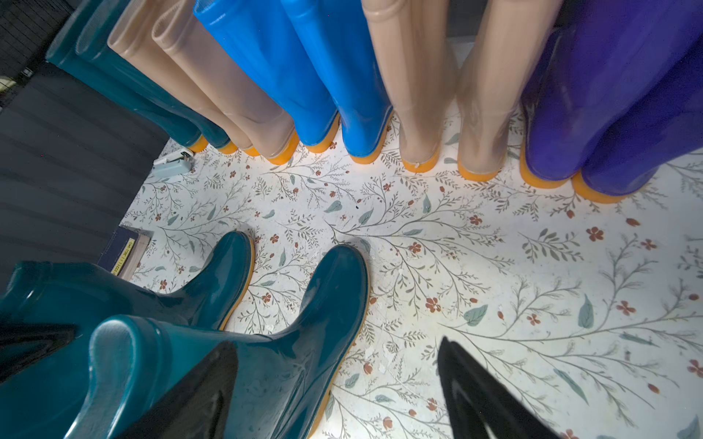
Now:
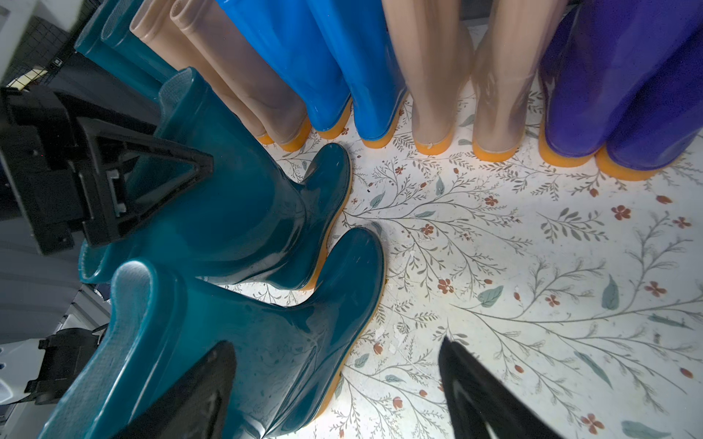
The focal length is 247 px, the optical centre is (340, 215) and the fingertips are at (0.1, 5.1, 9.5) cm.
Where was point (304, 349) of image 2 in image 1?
[292, 375]
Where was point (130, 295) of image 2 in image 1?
[110, 355]
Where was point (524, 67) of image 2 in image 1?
[506, 102]
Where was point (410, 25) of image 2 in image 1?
[398, 57]
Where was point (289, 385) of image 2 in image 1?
[280, 412]
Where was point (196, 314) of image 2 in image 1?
[180, 365]
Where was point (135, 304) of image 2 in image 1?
[116, 364]
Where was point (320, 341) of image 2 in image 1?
[308, 364]
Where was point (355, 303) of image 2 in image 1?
[341, 322]
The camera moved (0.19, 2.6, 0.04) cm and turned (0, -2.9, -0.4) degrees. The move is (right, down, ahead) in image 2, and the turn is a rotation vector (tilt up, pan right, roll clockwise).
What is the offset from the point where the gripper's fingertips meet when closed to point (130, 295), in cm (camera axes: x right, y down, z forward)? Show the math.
Same point in image 1: (110, 355)
Lens distortion: small
With the camera's turn undone = (110, 355) rotated by (0, 2.9, 0.4) degrees = (131, 347)
Shift in y = 347 − 295 = 52 px
Pixels from centre = 347 − 215 = 132 px
Depth = (focal length × move down − pixels from centre × move ahead) / shift = (247 × 2.6 − 132 × 0.04) / 52 = (642.2 − 5.28) / 52 = 636.92 / 52 = 12.2 cm
Right of the camera ≈ -10.4 cm
Down from the camera ≈ 3.7 cm
From the fingertips = (right, down, depth) − fingertips = (-10.4, 3.7, 12.2) − (0.1, 5.1, 9.5) = (-10.5, -1.4, 2.7) cm
Is that point where the fingertips would close? no
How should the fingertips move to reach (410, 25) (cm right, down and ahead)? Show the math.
Same point in image 1: (398, 57)
Lens distortion: small
With the camera's turn undone = (398, 57) rotated by (0, 2.9, 0.4) degrees = (412, 55)
Shift in y = 55 − 25 = 30 px
Pixels from centre = 55 − 215 = -160 px
Depth = (focal length × move down − pixels from centre × move ahead) / shift = (247 × 2.6 − (-160) × 0.04) / 30 = (642.2 − (-6.4)) / 30 = 648.6 / 30 = 21.6 cm
Right of the camera ≈ 6.1 cm
Down from the camera ≈ -15.5 cm
From the fingertips = (right, down, depth) − fingertips = (6.1, -15.5, 21.6) − (0.1, 5.1, 9.5) = (6.0, -20.6, 12.1) cm
Is that point where the fingertips would close? no
